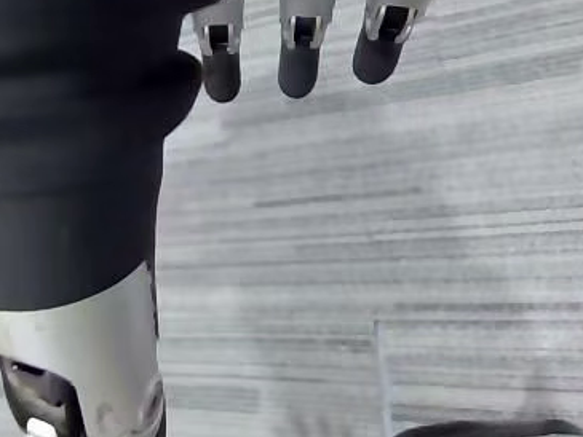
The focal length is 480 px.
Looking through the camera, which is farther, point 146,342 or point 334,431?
point 334,431

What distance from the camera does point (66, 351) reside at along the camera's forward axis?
0.06m

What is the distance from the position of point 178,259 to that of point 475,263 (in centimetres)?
37.7

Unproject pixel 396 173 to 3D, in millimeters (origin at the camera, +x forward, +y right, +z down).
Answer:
(626, 130, -58)

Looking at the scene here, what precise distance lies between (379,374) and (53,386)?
543mm

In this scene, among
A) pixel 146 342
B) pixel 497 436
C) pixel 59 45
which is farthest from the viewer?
pixel 497 436

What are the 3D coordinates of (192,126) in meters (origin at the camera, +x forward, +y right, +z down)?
(0.726, -0.153, -0.143)

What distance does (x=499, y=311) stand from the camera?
0.56 meters

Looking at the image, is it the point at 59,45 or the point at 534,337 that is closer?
the point at 59,45

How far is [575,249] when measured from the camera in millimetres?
558

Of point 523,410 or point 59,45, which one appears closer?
point 59,45

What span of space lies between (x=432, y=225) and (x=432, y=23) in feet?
0.91

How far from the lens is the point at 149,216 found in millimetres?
65

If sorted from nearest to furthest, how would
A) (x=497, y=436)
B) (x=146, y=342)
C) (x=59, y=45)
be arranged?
1. (x=59, y=45)
2. (x=146, y=342)
3. (x=497, y=436)

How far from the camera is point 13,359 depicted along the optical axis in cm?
6.4

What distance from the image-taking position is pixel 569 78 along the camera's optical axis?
60.4 centimetres

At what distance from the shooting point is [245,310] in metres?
0.63

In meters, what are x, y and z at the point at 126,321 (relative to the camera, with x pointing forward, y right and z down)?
(0.067, -0.024, 0.015)

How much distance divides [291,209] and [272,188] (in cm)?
4.2

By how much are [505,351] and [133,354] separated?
0.55 meters

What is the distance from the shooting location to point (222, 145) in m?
0.70

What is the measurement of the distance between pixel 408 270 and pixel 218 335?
0.25 metres

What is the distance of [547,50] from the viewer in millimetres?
619
